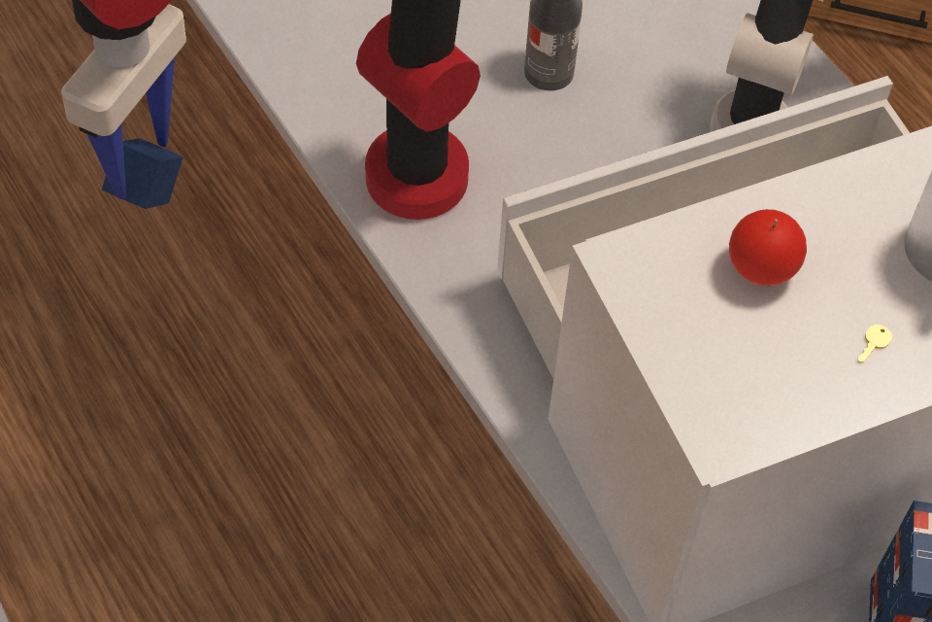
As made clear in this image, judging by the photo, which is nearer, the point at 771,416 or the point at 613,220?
the point at 771,416

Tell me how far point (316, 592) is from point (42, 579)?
39.6 centimetres

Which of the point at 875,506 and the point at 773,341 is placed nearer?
the point at 773,341

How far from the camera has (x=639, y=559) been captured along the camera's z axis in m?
1.681

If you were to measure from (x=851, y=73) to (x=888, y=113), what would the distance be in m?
1.216

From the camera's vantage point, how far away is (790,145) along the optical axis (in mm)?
1909

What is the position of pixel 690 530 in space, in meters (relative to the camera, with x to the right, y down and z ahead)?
(0.194, 0.189, 1.514)

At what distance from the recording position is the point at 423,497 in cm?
261.7

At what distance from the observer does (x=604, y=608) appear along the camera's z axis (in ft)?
8.295

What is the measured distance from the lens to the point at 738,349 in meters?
1.517

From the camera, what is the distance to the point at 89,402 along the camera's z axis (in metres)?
2.687

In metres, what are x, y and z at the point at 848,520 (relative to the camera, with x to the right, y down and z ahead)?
(0.359, 0.197, 1.648)

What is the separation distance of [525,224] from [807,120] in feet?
1.102

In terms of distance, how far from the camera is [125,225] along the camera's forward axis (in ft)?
9.412

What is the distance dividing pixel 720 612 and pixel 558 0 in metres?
0.705

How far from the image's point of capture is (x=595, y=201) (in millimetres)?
1843
